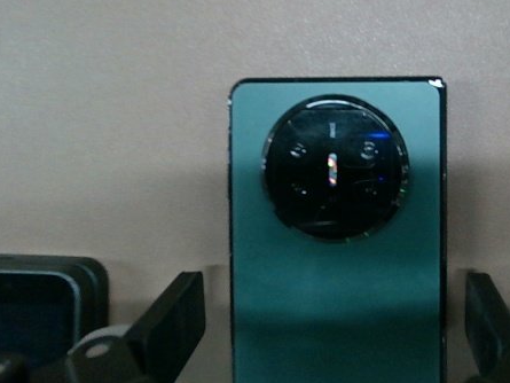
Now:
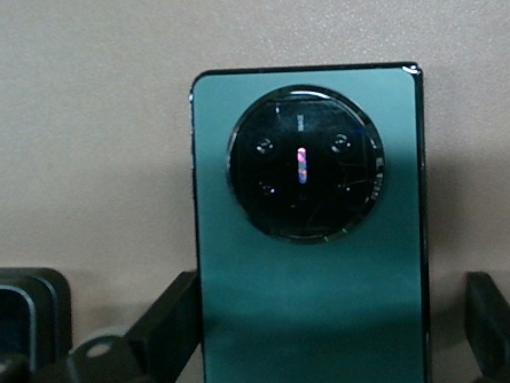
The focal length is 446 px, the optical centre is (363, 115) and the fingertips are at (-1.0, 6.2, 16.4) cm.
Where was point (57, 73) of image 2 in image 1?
[104, 75]
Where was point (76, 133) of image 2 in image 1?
[119, 131]
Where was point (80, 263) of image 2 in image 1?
[119, 254]
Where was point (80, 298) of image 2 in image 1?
[118, 288]
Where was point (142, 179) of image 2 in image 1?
[181, 177]
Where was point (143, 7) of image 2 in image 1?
[187, 15]
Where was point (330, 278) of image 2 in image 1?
[354, 276]
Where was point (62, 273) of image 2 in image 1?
[102, 263]
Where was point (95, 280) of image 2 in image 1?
[133, 271]
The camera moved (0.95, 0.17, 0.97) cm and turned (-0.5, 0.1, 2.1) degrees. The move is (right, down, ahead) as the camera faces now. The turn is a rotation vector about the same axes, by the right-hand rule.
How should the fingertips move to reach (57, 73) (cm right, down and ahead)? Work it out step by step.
Same point in image 1: (104, 75)
Lens distortion: small
Corrected for the turn = (104, 75) rotated by (0.5, -0.1, -2.1) degrees = (101, 81)
Parallax in x = 101 - 57 = 44 px
Pixels from centre = 101 - 363 = -262 px
Depth = (focal length * move right - pixels from centre * move ahead) / parallax = (446 * 0.95 - (-262) * 0.97) / 44 = (423.7 - (-254.14)) / 44 = 677.84 / 44 = 15.4 cm
Right of the camera = (x - centre x) * depth / focal length = (57 - 363) * 15.4 / 446 = -10.6 cm
Down from the camera = (y - centre y) * depth / focal length = (73 - 115) * 15.4 / 446 = -1.5 cm
Offset = (right, down, depth) - fingertips = (-10.6, -1.5, 15.4) - (-1.0, 6.2, 16.4) = (-9.6, -7.7, -1.0) cm
Between the fingers? no
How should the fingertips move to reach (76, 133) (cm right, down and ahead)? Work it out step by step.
Same point in image 1: (119, 131)
Lens distortion: small
Corrected for the turn = (119, 131) rotated by (0.5, -0.1, -2.1) degrees = (119, 136)
Parallax in x = 119 - 76 = 43 px
Pixels from centre = 119 - 363 = -244 px
Depth = (focal length * move right - pixels from centre * move ahead) / parallax = (446 * 0.95 - (-244) * 0.97) / 43 = (423.7 - (-236.68)) / 43 = 660.38 / 43 = 15.4 cm
Right of the camera = (x - centre x) * depth / focal length = (76 - 363) * 15.4 / 446 = -9.9 cm
Down from the camera = (y - centre y) * depth / focal length = (133 - 115) * 15.4 / 446 = 0.6 cm
Offset = (right, down, depth) - fingertips = (-9.9, 0.6, 15.4) - (-1.0, 6.2, 16.4) = (-8.9, -5.6, -1.0) cm
Between the fingers? no
